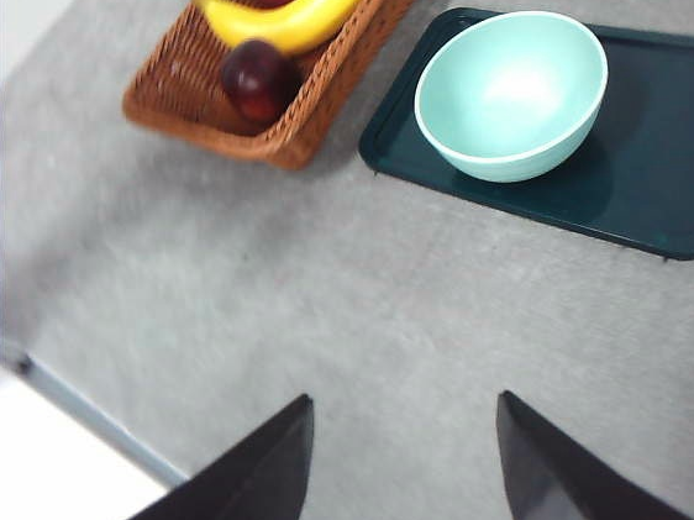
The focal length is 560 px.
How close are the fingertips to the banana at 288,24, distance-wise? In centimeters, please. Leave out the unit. 44
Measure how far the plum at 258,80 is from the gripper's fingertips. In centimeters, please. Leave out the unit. 38
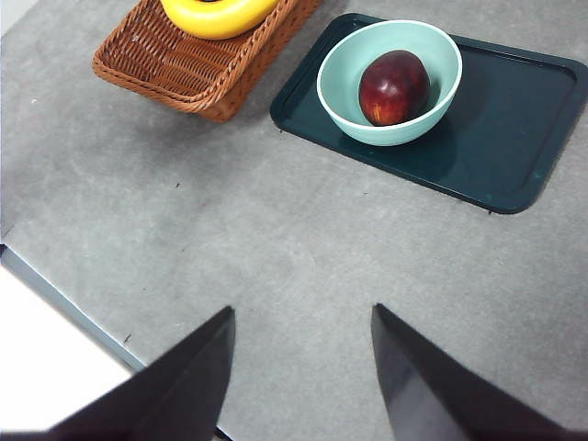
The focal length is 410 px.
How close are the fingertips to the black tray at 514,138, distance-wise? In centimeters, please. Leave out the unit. 31
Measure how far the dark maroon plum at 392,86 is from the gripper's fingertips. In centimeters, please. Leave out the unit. 27
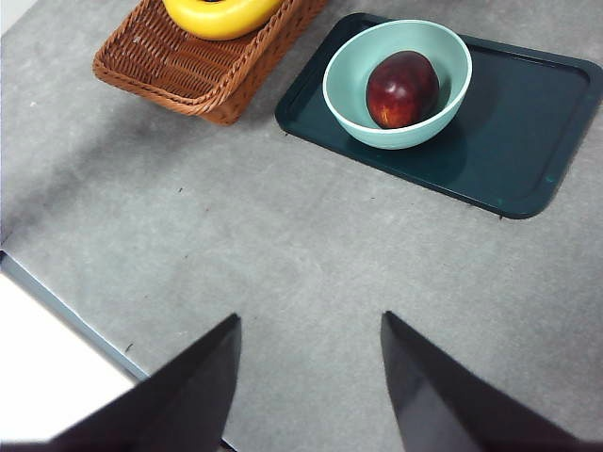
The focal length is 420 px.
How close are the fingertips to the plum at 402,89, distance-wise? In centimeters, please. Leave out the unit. 27
